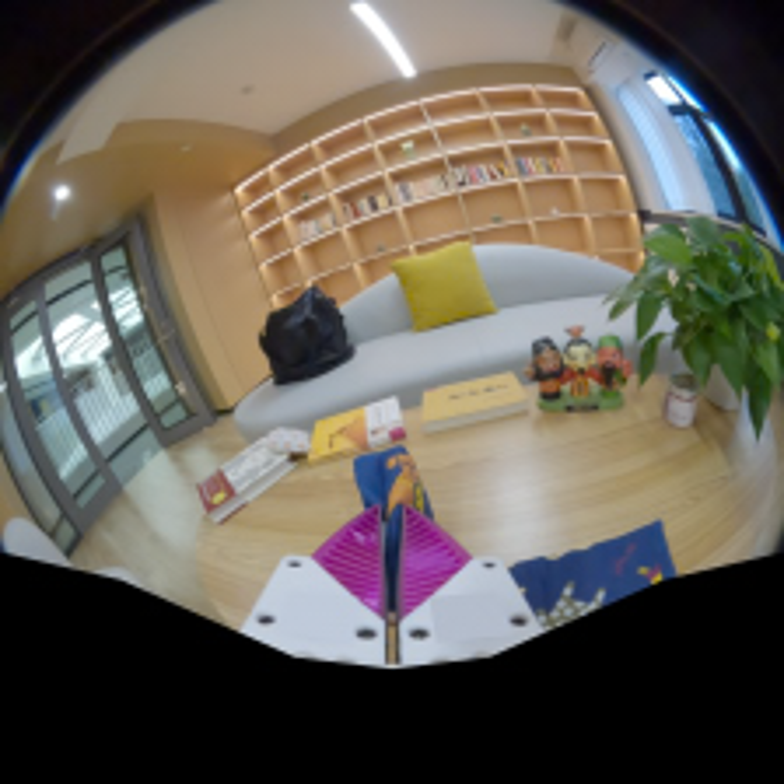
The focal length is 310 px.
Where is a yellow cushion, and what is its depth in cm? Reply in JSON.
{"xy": [446, 285], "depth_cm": 133.8}
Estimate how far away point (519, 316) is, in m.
1.189
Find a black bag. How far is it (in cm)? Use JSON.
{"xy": [306, 337], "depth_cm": 118.1}
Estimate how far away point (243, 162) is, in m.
2.027
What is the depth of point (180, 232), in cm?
187.8
